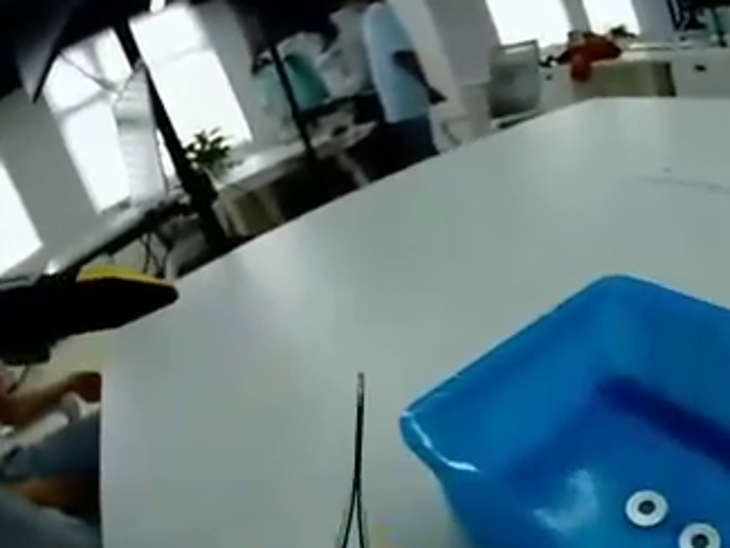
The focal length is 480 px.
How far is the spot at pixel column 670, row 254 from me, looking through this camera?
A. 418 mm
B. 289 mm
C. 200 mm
B
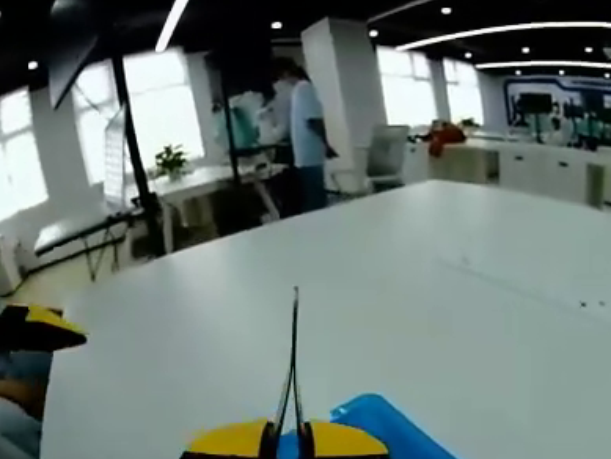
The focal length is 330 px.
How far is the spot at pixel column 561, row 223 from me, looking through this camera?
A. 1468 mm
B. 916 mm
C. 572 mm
C
